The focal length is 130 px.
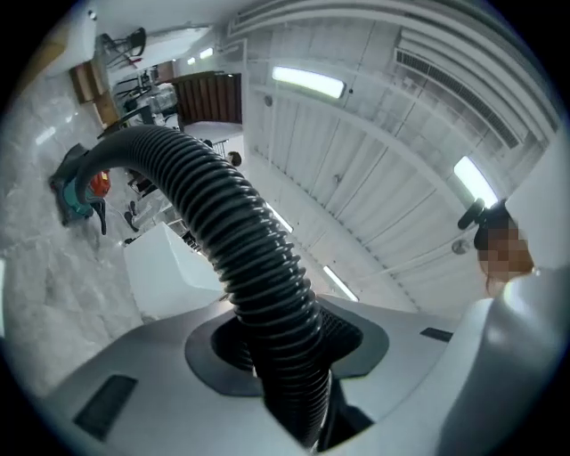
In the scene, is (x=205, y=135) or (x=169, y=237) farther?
(x=205, y=135)

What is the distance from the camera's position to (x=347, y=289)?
2816mm

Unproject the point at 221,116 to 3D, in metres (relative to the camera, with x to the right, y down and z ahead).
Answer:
(-1.627, -2.964, 2.706)

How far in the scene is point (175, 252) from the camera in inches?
41.60

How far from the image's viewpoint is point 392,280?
6.523 ft

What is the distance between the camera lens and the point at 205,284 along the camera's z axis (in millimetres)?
1351

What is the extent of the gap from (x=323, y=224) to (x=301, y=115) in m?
2.123

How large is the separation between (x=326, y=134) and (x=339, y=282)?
2.991 meters

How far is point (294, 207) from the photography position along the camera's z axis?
3434 mm

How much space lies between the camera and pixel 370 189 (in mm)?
1638

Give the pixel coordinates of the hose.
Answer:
(241, 259)

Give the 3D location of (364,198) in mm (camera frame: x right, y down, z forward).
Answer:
(1182, -465, 1777)

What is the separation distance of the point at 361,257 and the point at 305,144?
220.5cm

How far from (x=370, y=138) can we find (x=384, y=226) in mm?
1238

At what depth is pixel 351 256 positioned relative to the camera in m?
2.652

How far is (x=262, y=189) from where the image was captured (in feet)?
14.104

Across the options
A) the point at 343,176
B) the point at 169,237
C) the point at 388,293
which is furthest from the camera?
the point at 388,293

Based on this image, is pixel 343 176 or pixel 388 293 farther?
pixel 388 293
